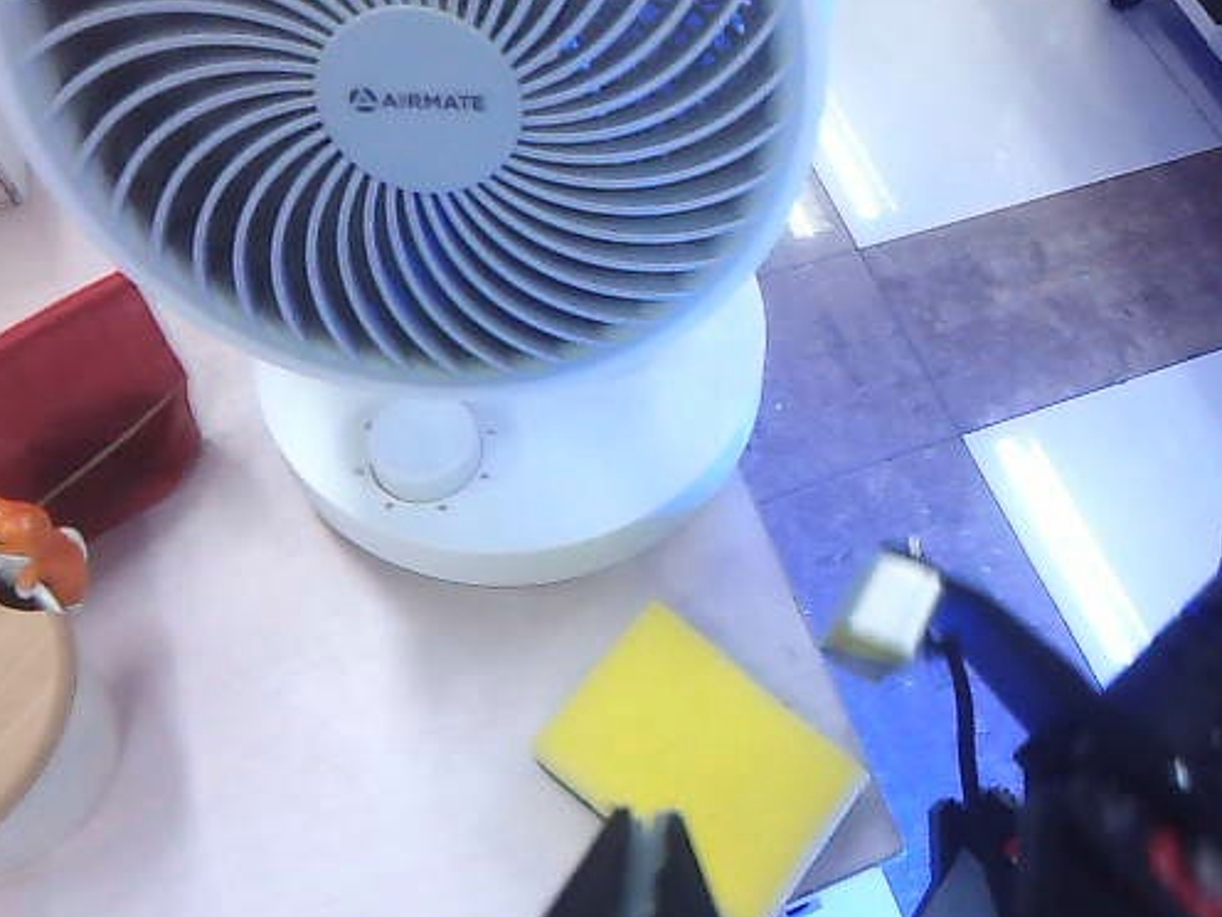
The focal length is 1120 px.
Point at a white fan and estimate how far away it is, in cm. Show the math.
Pixel: (415, 112)
Endpoints: (52, 186), (797, 186)
Size in the image = 797 − 52 = 745 px
Actual size ≈ 18.0 cm
Depth = focal length × actual size ÷ size in the image = 1120 × 18.0 ÷ 745 = 27.1 cm
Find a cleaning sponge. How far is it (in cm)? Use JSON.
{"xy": [695, 762], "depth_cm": 39.0}
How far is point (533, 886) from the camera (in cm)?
39.4
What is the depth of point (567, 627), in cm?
44.3
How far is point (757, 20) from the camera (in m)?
0.26
